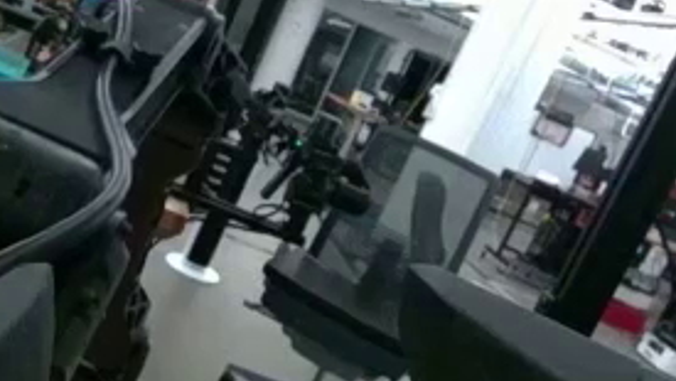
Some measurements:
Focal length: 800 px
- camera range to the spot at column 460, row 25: 5.4 m
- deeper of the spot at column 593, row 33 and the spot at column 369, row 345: the spot at column 593, row 33
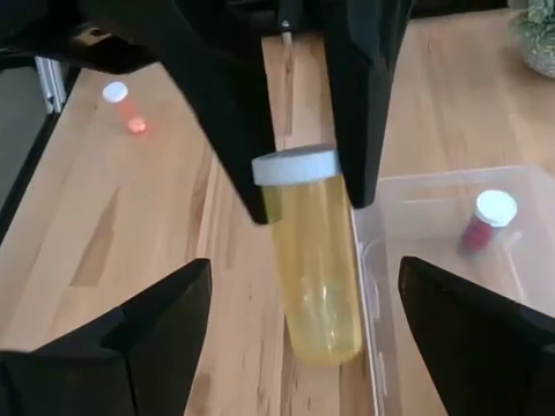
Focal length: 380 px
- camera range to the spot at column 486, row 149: 0.4 m
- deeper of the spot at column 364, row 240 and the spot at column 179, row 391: the spot at column 364, row 240
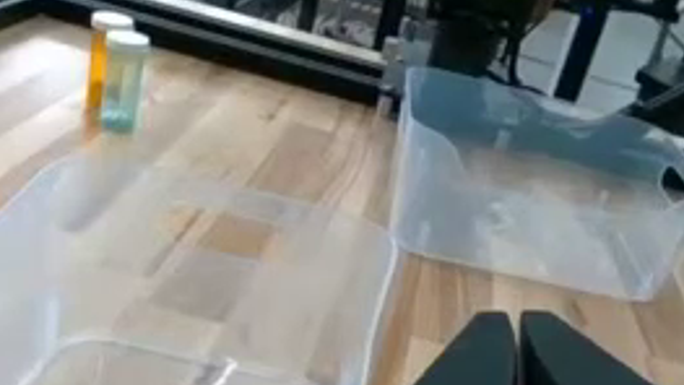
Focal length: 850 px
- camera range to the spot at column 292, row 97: 0.7 m
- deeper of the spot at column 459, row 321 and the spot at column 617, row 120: the spot at column 617, row 120
